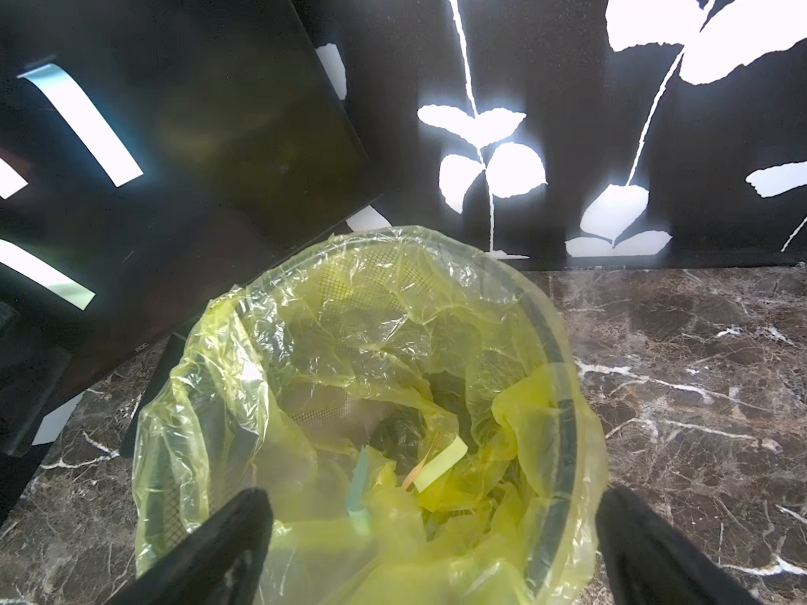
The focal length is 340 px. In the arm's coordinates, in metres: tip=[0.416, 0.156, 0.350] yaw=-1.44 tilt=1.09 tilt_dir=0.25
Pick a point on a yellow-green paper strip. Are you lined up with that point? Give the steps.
Yellow-green paper strip: at (439, 465)
Where the gripper would land, going straight down: (503, 551)
Error right in the image ≈ -0.056 m
Error up in the image ≈ 0.070 m
Image right, in the arm's axes = (cos(yaw), sin(yaw)) = (cos(-1.44), sin(-1.44)) = (0.130, -0.991)
Image up, in the arm's axes = (-sin(yaw), cos(yaw)) = (0.991, 0.130)
Move = error right * image right + error up * image up = -0.056 * (0.130, -0.991) + 0.070 * (0.991, 0.130) = (0.062, 0.065) m
Goal = tip + move = (0.416, 0.156) + (0.062, 0.065) = (0.478, 0.221) m
Distance to move = sqrt(0.062^2 + 0.065^2) = 0.090 m
Lined up (within 0.02 m)? 0.090 >= 0.02, so no
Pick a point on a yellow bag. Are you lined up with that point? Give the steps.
Yellow bag: at (389, 351)
Where the gripper would land, going straight down: (503, 551)
Error right in the image ≈ -0.084 m
Error up in the image ≈ 0.148 m
Image right, in the arm's axes = (cos(yaw), sin(yaw)) = (cos(-1.44), sin(-1.44)) = (0.130, -0.991)
Image up, in the arm's axes = (-sin(yaw), cos(yaw)) = (0.991, 0.130)
Move = error right * image right + error up * image up = -0.084 * (0.130, -0.991) + 0.148 * (0.991, 0.130) = (0.136, 0.102) m
Goal = tip + move = (0.416, 0.156) + (0.136, 0.102) = (0.552, 0.258) m
Distance to move = sqrt(0.136^2 + 0.102^2) = 0.170 m
Lined up (within 0.02 m)? 0.170 >= 0.02, so no
